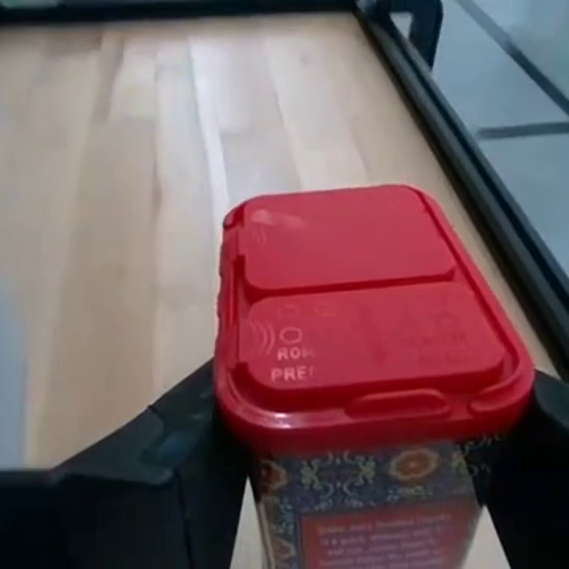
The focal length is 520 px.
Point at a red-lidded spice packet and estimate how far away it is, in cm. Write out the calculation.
Pixel: (367, 323)
Edges: (214, 376), (533, 376)
Apparent size = 533 - 214 = 319 px
Actual size: about 4.5 cm
Distance = focal length * actual size / apparent size = 520 * 4.5 / 319 = 7.3 cm
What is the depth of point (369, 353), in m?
0.07
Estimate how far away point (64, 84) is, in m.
0.42
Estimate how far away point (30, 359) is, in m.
0.25
